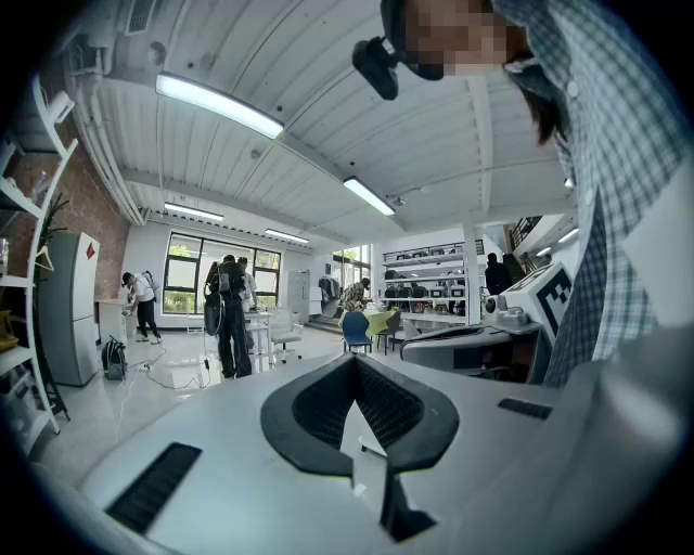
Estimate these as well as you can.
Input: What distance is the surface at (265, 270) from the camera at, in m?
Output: 5.20
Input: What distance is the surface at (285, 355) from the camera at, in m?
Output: 2.46
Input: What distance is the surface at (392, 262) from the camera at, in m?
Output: 3.83
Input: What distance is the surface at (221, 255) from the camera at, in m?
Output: 4.12
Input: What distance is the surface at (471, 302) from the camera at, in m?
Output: 2.89
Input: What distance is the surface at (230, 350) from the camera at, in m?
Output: 1.64
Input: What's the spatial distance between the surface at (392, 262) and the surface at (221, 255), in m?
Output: 4.83
